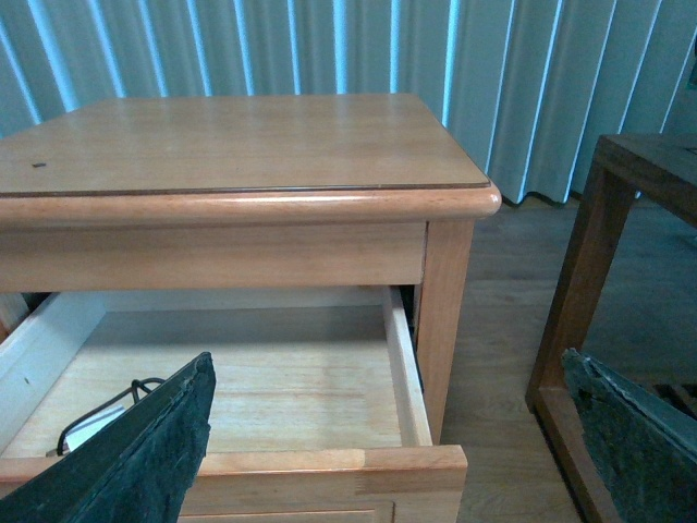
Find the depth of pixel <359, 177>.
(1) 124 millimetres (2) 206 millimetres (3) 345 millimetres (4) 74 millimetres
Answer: 3
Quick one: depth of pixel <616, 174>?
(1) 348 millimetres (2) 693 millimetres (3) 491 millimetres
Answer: 3
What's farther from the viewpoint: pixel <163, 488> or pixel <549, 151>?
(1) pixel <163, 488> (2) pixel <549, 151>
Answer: 2
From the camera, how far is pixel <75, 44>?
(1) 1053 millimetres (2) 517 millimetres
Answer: 1
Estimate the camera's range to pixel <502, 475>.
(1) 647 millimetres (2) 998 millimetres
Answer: 1
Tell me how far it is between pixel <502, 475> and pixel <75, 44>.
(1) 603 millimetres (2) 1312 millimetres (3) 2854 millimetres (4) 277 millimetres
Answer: 2
